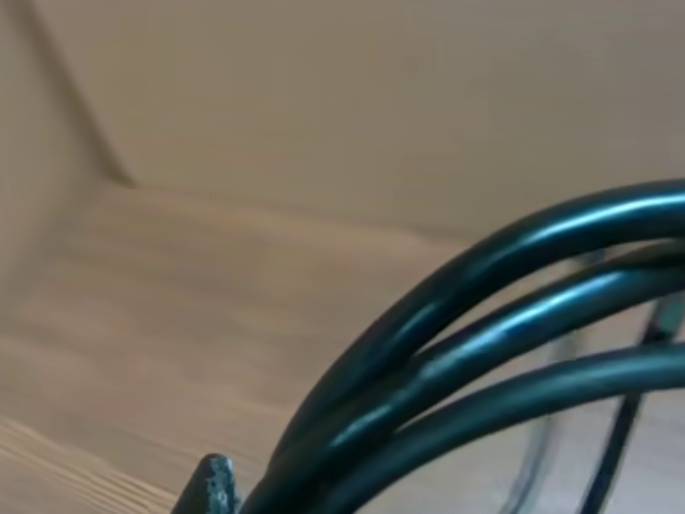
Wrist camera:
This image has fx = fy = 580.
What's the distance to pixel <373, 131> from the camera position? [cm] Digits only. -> 61
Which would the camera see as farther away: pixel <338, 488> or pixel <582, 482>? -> pixel <582, 482>
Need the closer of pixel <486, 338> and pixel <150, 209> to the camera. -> pixel <486, 338>
